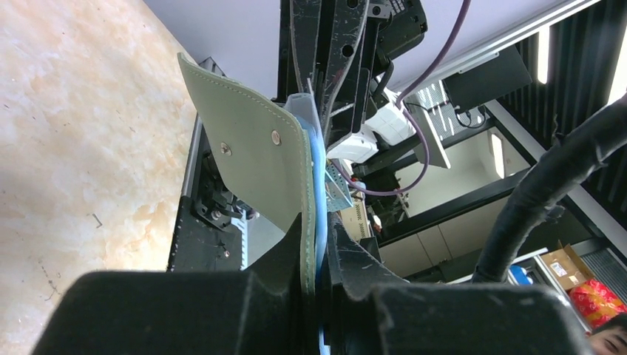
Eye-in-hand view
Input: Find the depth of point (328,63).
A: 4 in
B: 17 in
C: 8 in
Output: C: 8 in
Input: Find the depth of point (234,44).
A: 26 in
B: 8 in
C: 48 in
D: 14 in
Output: A: 26 in
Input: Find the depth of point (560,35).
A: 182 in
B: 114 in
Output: B: 114 in
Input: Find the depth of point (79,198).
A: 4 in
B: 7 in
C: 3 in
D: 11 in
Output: D: 11 in
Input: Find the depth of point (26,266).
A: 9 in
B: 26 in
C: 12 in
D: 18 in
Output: A: 9 in
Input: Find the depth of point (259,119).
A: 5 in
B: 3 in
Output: A: 5 in
